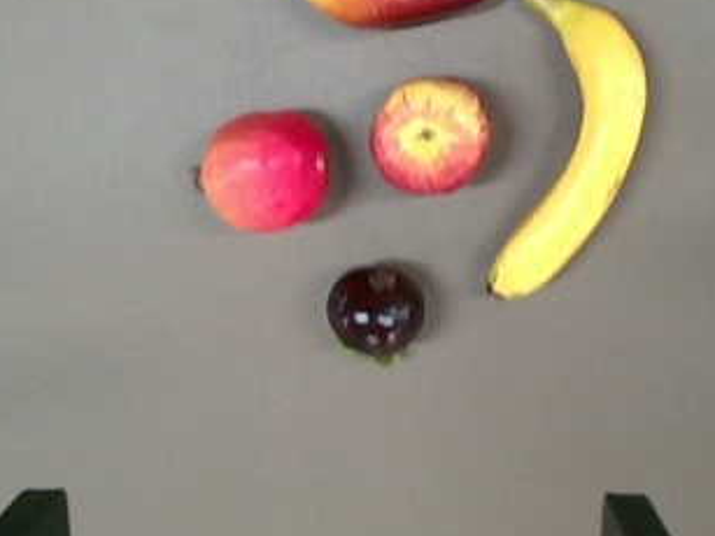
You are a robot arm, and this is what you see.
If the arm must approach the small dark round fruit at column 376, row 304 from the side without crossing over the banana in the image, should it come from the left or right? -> left
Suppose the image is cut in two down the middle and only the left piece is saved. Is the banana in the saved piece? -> no
